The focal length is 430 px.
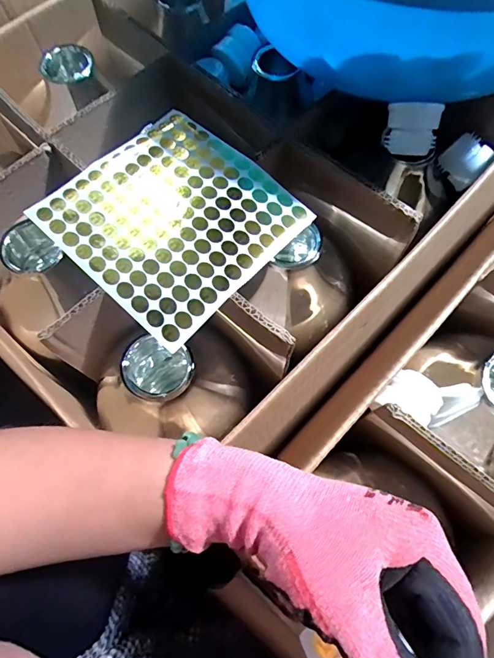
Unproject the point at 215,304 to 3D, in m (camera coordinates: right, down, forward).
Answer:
(-0.023, -0.018, 0.313)

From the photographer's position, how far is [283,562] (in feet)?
0.601

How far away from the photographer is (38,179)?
0.391 metres

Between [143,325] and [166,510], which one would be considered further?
[143,325]

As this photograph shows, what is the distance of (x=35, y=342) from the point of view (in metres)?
0.414

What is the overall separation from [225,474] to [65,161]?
335 millimetres

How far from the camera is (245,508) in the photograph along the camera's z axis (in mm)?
201

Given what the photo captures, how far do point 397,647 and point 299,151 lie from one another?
350 millimetres

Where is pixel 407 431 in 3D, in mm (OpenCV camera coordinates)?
(106, 67, 283)

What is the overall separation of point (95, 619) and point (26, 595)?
0.203 ft

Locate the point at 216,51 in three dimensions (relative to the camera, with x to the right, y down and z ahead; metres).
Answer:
(-0.030, -0.277, 0.427)

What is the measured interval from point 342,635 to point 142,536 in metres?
0.108

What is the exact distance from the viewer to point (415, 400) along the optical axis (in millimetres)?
326

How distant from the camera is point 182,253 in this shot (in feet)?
1.063

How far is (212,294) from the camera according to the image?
1.035 ft

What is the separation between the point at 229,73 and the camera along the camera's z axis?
433mm

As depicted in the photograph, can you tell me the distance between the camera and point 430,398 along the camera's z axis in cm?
32.6

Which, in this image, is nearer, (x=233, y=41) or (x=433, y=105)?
(x=433, y=105)

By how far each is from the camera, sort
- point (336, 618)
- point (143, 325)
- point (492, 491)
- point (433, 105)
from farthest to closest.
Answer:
point (433, 105)
point (143, 325)
point (492, 491)
point (336, 618)

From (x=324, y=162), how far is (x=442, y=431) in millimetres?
243

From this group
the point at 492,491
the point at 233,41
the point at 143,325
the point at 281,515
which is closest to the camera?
the point at 281,515

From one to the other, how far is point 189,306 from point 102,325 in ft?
0.274
